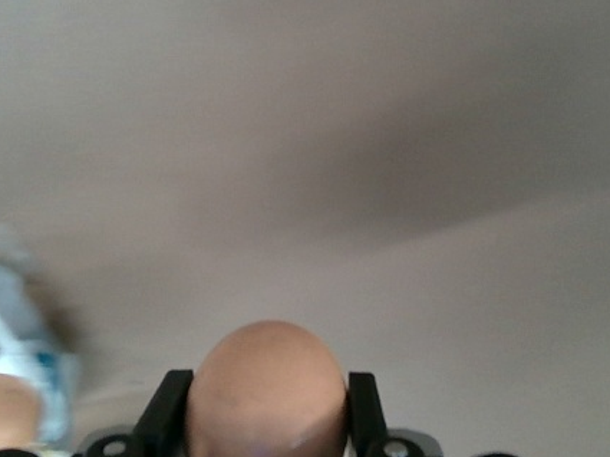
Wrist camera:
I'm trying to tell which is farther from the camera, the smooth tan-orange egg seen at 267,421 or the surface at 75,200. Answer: The surface at 75,200.
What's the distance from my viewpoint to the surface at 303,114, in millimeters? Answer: Roughly 247 millimeters.
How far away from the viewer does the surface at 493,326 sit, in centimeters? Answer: Roughly 31.2 centimeters.
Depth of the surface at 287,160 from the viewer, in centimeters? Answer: Roughly 25.8 centimeters.
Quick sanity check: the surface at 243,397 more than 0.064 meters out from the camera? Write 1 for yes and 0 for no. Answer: 1
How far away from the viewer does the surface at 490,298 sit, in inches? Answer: Roughly 11.9 inches.
